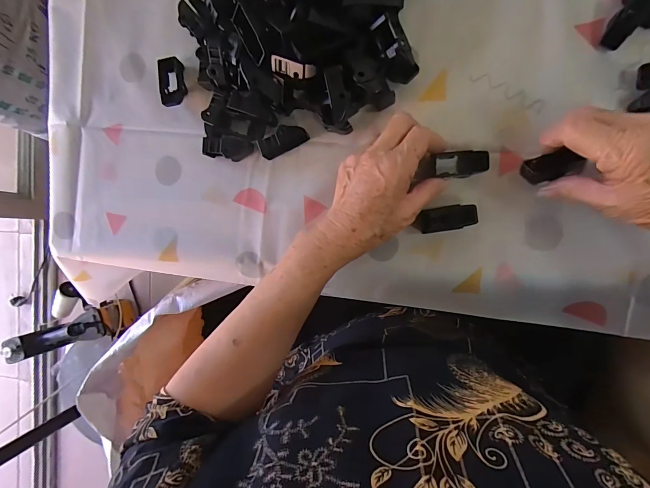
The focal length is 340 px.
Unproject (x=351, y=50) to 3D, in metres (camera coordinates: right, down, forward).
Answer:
(0.023, -0.173, 0.305)

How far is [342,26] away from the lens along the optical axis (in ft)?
0.999

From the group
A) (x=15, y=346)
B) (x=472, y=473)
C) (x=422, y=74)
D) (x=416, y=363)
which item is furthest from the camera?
(x=15, y=346)

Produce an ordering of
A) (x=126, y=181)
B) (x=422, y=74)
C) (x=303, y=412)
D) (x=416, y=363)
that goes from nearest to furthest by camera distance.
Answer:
(x=303, y=412) < (x=416, y=363) < (x=422, y=74) < (x=126, y=181)

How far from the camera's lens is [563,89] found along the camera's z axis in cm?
30.3

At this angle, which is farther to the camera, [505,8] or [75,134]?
[75,134]

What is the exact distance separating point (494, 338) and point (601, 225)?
0.548 ft

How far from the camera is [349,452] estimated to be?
21.1 centimetres

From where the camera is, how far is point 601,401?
39.4 centimetres

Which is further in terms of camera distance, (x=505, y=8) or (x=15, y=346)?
(x=15, y=346)

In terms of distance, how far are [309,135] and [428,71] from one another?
130mm

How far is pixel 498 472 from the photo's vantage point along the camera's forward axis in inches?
7.97

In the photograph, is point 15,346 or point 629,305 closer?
point 629,305

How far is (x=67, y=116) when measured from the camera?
1.274 ft

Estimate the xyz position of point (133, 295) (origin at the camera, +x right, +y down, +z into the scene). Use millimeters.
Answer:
(-593, 161, 1055)

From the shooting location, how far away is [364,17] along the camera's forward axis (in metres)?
0.307

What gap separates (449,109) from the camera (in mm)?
327

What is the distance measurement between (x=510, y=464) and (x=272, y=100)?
1.118ft

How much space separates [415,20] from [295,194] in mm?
204

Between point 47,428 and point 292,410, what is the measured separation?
1.017 metres

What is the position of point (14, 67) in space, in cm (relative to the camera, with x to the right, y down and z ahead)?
(-66.9, -37.9, 73.1)

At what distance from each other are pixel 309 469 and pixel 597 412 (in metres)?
0.382

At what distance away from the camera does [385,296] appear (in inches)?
14.06
